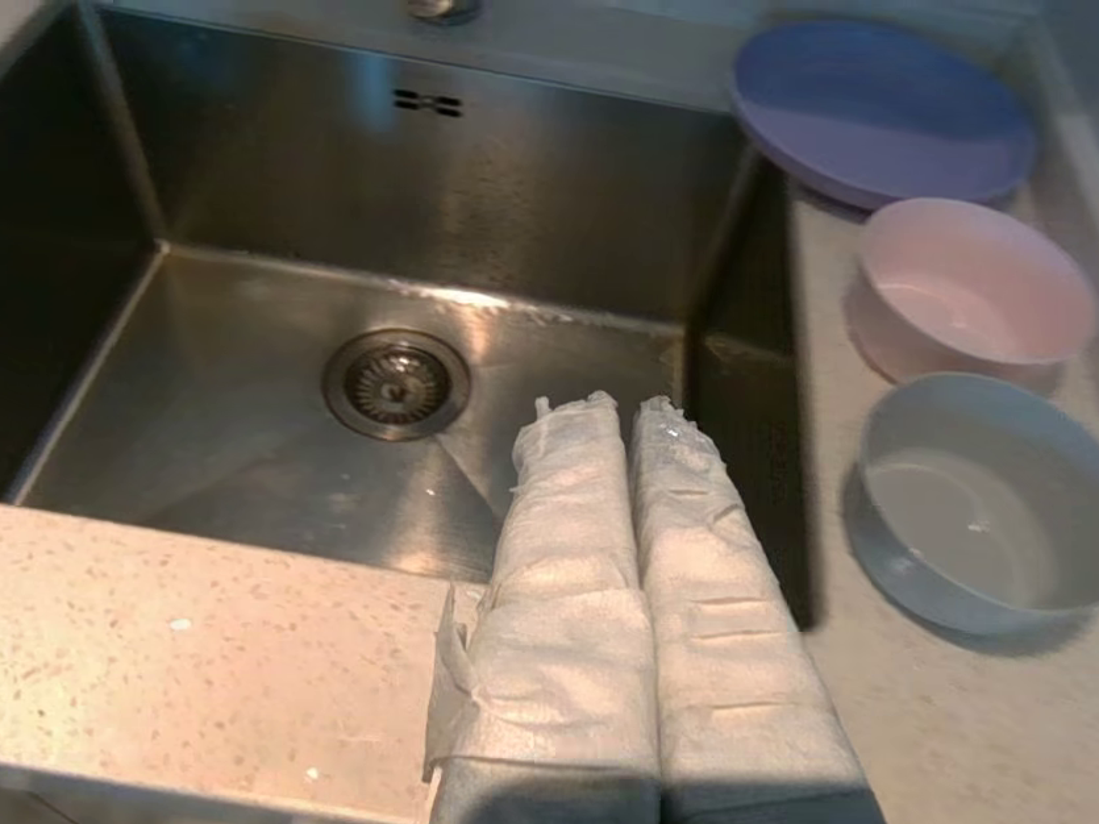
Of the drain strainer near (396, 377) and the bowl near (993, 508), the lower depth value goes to the bowl.
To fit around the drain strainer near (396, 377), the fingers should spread 120 millimeters.
